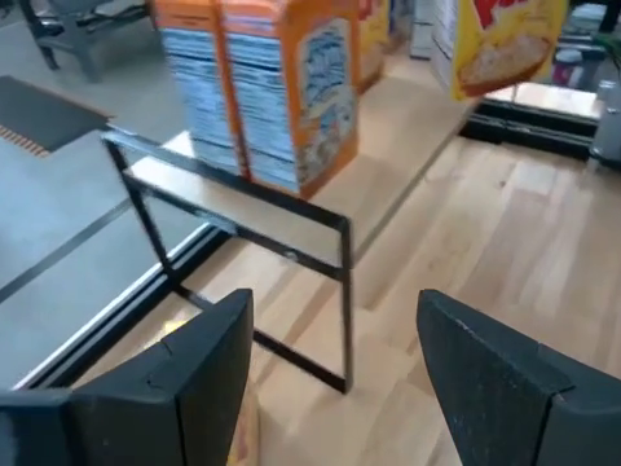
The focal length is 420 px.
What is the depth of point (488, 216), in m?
0.46
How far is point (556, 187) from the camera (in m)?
0.48
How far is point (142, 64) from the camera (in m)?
3.23
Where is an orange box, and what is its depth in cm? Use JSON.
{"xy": [293, 38], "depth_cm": 20.9}
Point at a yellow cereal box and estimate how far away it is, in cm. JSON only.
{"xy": [494, 34], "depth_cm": 26.1}
